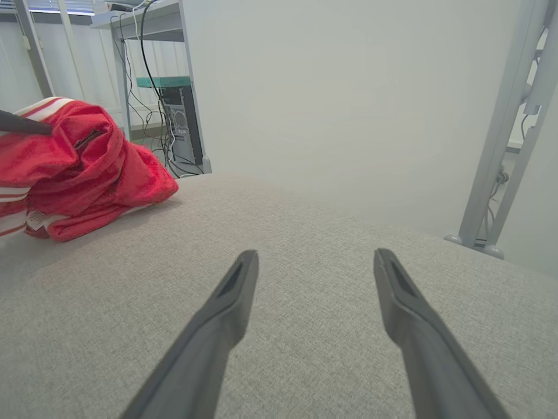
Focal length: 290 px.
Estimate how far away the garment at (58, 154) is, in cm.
29.2
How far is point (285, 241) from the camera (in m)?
0.295
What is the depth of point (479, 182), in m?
0.510
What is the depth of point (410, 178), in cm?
58.9
